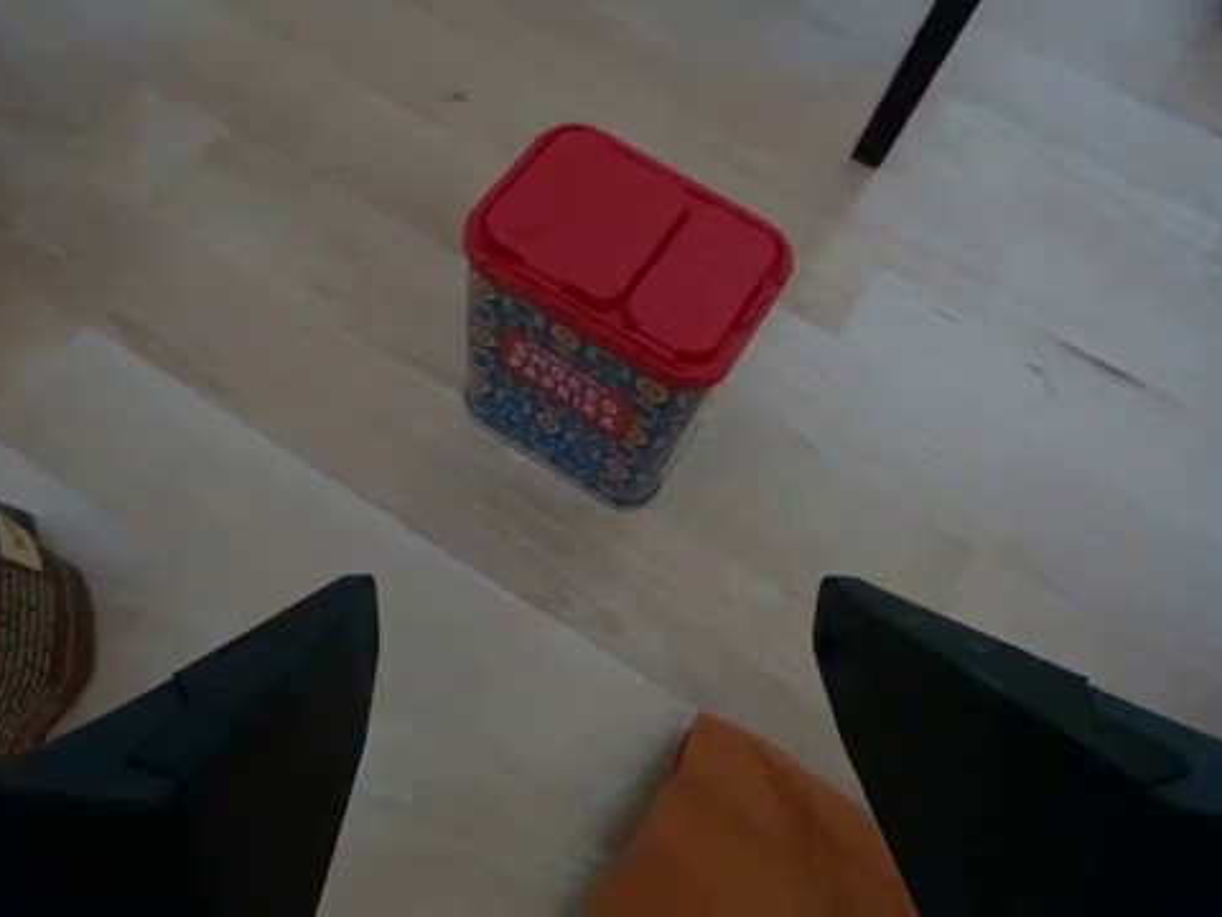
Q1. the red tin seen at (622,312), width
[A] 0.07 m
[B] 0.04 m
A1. A

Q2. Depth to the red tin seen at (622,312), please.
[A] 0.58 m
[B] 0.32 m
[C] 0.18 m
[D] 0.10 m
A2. C

